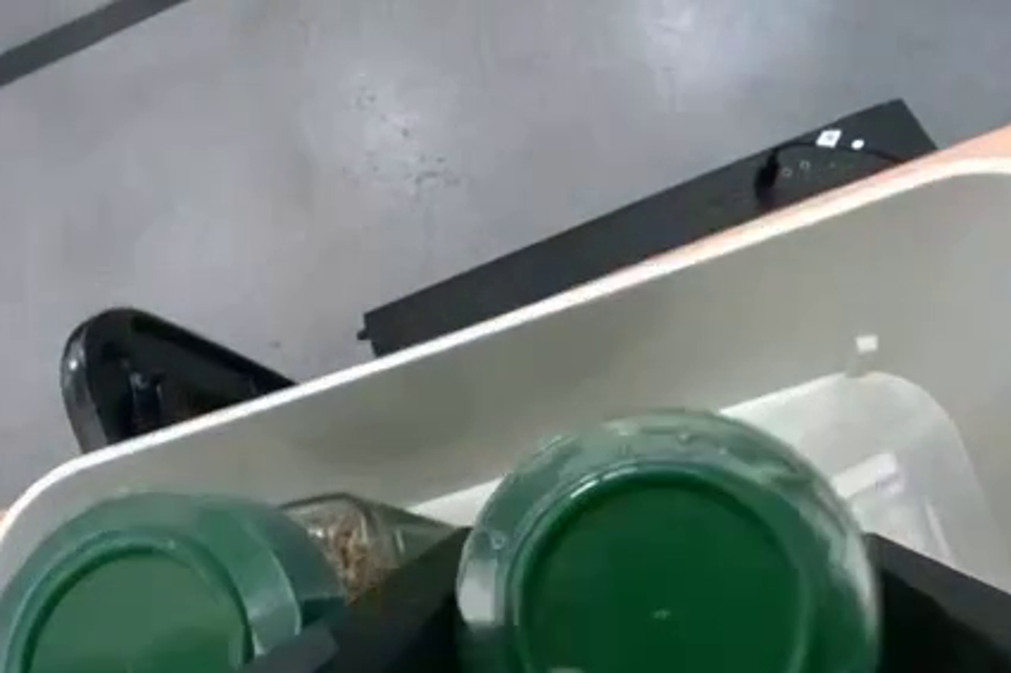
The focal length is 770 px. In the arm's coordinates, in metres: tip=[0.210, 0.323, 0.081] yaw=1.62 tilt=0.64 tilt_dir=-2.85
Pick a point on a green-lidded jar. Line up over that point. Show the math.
Green-lidded jar: at (667, 621)
Where the gripper would land: (649, 567)
Gap right in the picture ≈ 0.005 m
Gap up in the picture ≈ -0.008 m
Picture right, in the arm's axes = (cos(yaw), sin(yaw)) = (cos(1.62), sin(1.62)) = (-0.049, 0.999)
Picture up, in the arm's axes = (-sin(yaw), cos(yaw)) = (-0.999, -0.049)
Move = gap right × picture right + gap up × picture up = 0.005 × (-0.049, 0.999) + (-0.008) × (-0.999, -0.049) = (0.008, 0.005) m
New position = tip + move = (0.210, 0.323) + (0.008, 0.005) = (0.218, 0.328) m
Distance to move = √(0.008² + 0.005²) = 0.009 m
Lined up to begin with (within 0.02 m)? 0.009 < 0.02, so yes
